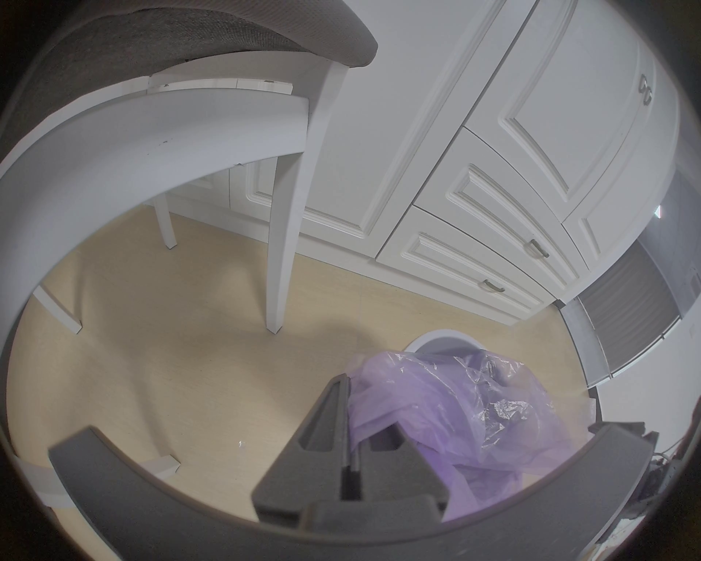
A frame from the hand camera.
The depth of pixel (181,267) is 36.6 cm.
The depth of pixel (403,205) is 37.8 cm.
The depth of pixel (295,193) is 15.3 cm.
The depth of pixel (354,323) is 46.4 cm.
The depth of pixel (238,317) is 36.1 cm.
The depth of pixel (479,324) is 65.2 cm.
